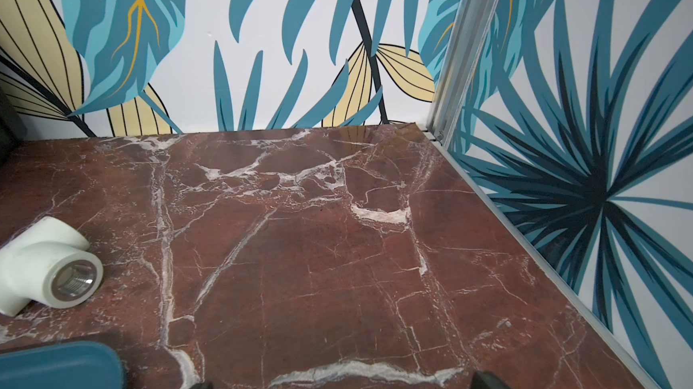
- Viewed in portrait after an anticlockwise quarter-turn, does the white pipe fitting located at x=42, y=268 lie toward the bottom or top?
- bottom
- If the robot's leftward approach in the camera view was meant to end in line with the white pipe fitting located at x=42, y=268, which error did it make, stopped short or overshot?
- stopped short
